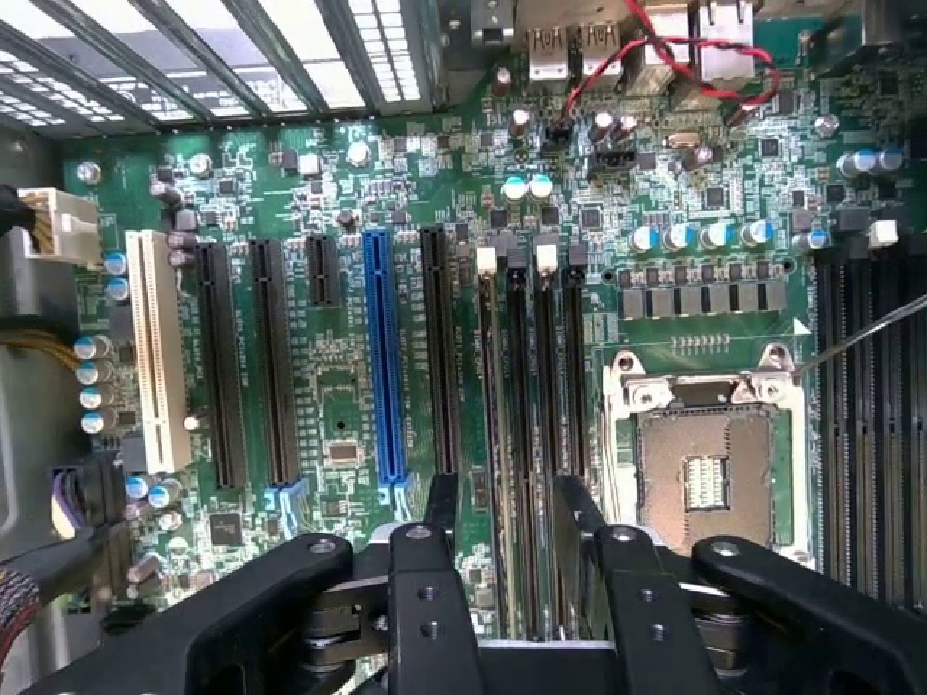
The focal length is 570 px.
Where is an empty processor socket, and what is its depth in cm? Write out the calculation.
Location: (710, 462)
Edges: (644, 482), (770, 479)
Size in pixels = √((770 − 644)² + (482 − 479)²) = 126 px
Actual size ≈ 4.7 cm
Distance = focal length × actual size / size in pixels = 570 × 4.7 / 126 = 21.3 cm
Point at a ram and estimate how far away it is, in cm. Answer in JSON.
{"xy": [496, 422], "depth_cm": 21.1}
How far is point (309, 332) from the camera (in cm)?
21.3
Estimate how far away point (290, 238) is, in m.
0.210
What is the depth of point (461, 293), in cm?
21.0
